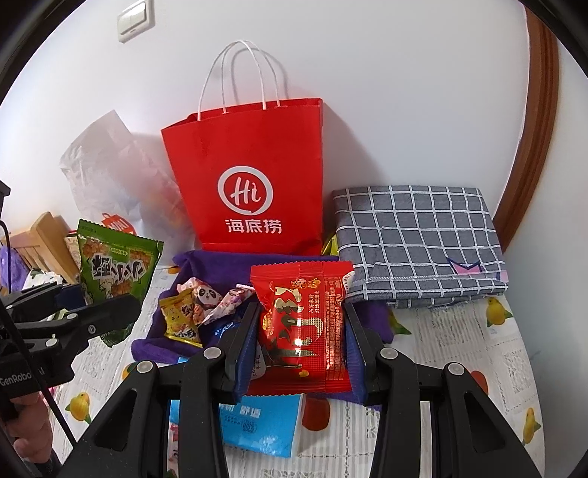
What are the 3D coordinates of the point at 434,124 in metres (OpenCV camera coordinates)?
(0.251, -0.213, 0.325)

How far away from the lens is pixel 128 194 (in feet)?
0.976

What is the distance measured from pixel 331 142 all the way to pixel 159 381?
406mm

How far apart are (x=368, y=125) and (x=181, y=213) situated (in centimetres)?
37.3

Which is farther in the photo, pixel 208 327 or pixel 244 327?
pixel 208 327

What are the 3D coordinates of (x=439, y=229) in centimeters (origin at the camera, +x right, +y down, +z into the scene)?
(27.2, -2.1, 37.2)

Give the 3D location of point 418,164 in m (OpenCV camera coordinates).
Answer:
(0.238, -0.147, 0.383)

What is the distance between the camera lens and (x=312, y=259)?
0.377 metres

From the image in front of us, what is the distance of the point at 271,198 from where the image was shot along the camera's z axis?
33.0 cm

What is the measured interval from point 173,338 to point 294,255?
24.1 centimetres

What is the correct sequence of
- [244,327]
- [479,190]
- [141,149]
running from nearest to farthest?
[244,327], [141,149], [479,190]

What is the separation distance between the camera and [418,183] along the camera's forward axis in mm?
408

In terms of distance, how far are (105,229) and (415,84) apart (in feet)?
1.464

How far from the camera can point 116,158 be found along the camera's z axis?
269 mm

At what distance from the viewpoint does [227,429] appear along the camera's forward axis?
165 millimetres

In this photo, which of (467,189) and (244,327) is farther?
(467,189)

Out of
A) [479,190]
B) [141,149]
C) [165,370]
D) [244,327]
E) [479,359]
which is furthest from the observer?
[479,190]

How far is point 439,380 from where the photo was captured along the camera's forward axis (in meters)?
0.058

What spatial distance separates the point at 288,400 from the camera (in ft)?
0.630

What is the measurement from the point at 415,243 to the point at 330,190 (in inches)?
7.56

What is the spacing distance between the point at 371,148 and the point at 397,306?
0.904ft

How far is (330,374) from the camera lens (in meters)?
0.087
